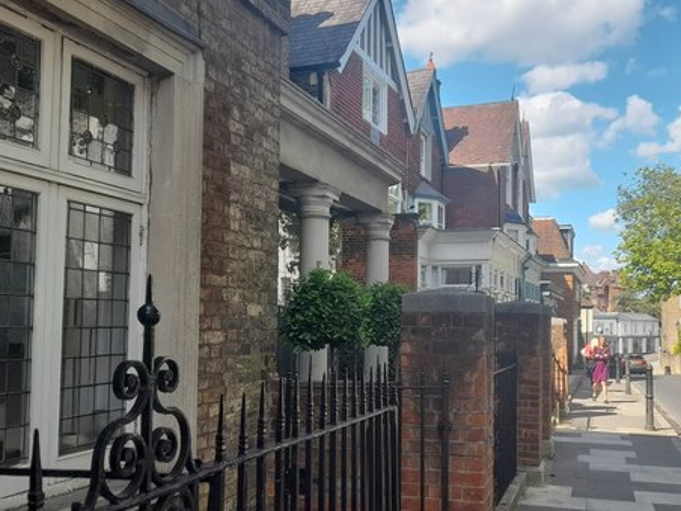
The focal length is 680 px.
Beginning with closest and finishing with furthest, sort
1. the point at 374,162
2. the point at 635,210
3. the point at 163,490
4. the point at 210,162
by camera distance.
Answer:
the point at 163,490
the point at 210,162
the point at 374,162
the point at 635,210

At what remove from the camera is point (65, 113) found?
330cm

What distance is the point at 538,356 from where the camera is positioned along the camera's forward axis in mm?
7567

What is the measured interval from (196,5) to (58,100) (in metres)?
1.28

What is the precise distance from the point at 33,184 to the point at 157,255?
2.79 feet

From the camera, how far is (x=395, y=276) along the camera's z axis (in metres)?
16.5

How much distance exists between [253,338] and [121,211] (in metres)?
1.33

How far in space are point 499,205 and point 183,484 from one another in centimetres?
2470

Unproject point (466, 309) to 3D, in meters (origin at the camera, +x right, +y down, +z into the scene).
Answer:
(0.80, 0.34, 4.26)

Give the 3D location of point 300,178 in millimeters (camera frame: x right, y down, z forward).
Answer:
(-452, -884, 7954)

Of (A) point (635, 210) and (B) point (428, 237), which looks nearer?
(B) point (428, 237)

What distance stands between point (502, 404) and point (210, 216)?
3646 mm

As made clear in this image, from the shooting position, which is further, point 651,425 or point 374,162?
point 651,425

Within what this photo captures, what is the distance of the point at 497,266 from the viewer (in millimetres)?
22586

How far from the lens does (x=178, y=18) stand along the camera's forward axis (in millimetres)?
3920

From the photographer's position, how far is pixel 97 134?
361cm

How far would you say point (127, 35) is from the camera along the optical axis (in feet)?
11.7

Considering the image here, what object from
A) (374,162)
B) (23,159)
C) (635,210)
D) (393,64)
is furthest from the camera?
(635,210)

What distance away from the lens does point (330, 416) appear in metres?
2.51

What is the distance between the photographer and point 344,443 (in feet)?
8.36

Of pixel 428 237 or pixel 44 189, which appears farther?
pixel 428 237

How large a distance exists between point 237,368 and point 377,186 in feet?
19.9

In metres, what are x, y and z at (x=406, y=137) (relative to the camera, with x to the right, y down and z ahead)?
(1.91, -3.40, 19.76)
